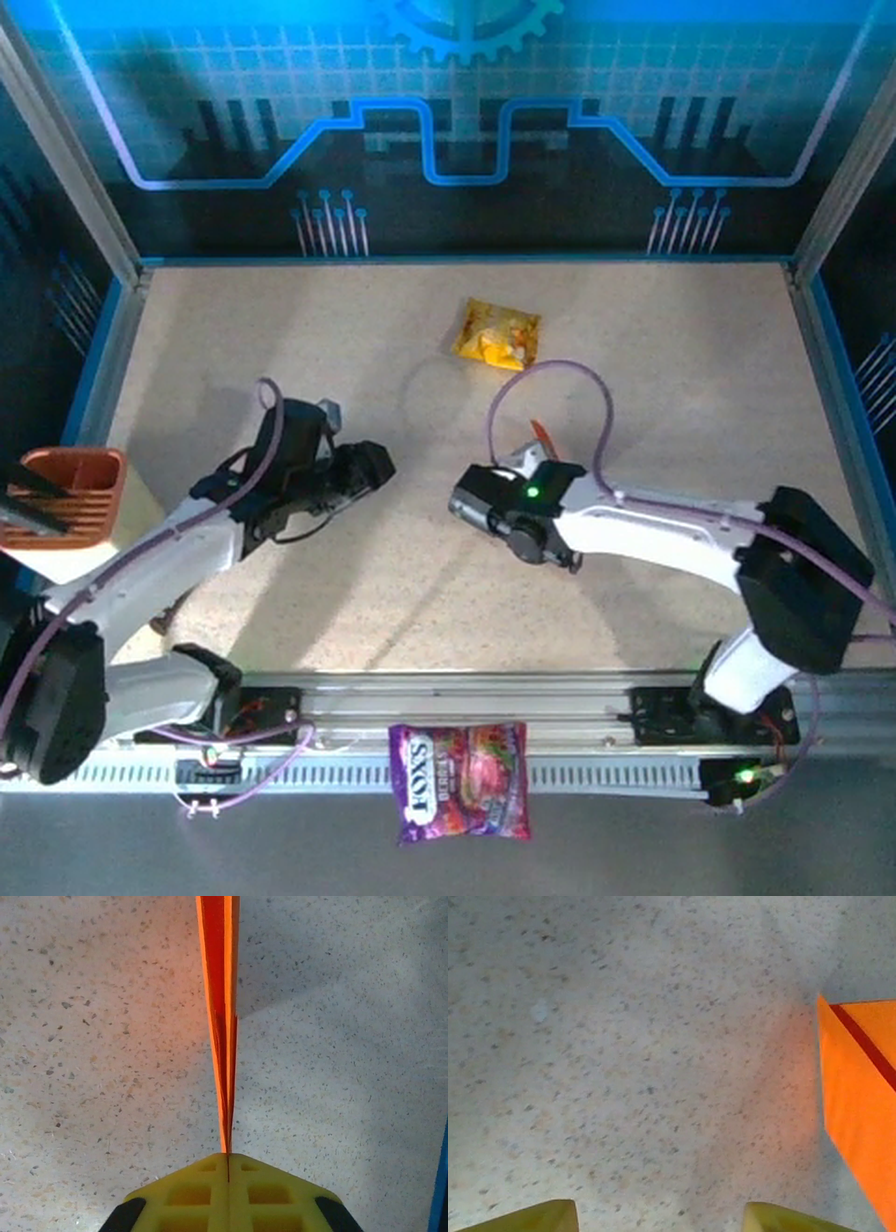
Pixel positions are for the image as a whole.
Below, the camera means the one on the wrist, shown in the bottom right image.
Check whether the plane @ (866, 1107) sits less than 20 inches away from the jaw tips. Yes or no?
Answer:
yes
